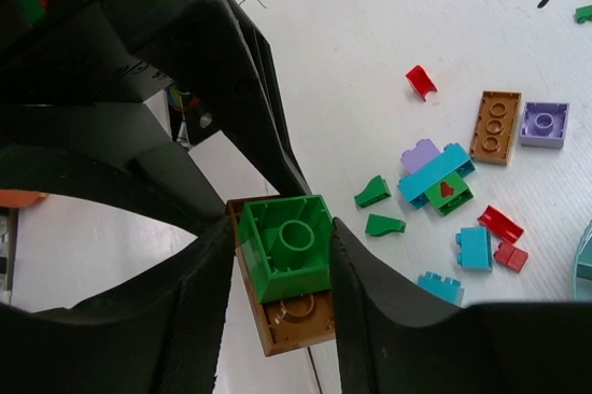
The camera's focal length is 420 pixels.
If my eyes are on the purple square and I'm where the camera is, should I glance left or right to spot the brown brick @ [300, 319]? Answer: left
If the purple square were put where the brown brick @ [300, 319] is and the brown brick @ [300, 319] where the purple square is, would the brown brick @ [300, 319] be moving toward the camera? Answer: no
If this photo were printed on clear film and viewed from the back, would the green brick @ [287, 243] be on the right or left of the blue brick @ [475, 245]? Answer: right
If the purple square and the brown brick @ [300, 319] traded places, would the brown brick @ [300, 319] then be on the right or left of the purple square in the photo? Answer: right
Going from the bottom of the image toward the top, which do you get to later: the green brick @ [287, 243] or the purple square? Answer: the purple square
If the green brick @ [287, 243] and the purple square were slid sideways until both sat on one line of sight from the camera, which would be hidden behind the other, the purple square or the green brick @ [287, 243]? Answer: the purple square
